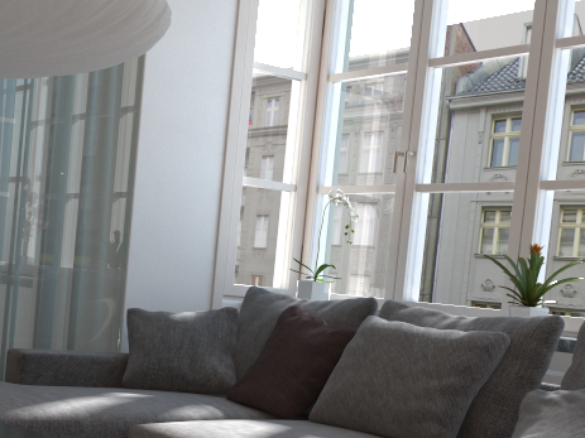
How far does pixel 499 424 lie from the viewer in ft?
11.1

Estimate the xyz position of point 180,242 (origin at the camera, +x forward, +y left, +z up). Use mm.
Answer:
(5051, 507, -110)

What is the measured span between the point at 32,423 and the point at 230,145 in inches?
82.4

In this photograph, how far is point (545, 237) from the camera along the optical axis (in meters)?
37.7

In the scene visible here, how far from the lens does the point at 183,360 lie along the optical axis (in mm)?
4374

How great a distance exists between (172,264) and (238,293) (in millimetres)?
380

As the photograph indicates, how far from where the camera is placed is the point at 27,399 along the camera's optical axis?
3.66m

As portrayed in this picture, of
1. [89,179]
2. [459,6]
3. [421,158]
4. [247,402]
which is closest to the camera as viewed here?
[247,402]

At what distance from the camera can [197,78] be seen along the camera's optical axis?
5105 mm

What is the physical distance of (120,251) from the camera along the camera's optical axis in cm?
487

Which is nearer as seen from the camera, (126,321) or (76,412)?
(76,412)

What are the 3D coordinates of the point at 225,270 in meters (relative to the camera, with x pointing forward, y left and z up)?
(5.19, 0.31, -0.24)

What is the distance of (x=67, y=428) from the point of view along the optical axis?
3479mm

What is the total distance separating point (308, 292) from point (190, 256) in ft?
1.86

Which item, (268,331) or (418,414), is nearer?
(418,414)

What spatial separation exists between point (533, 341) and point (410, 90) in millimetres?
1781

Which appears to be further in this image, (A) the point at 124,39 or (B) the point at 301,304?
(B) the point at 301,304

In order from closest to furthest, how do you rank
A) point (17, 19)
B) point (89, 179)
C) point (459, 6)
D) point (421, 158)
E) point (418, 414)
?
point (17, 19) → point (418, 414) → point (89, 179) → point (421, 158) → point (459, 6)

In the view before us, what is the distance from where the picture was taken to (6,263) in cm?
456

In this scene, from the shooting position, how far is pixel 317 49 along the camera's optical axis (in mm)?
5500

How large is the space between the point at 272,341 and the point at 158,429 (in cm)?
83

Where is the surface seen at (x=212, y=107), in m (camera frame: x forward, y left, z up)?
(5.15, 0.36, 0.50)

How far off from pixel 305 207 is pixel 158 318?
3.96 feet
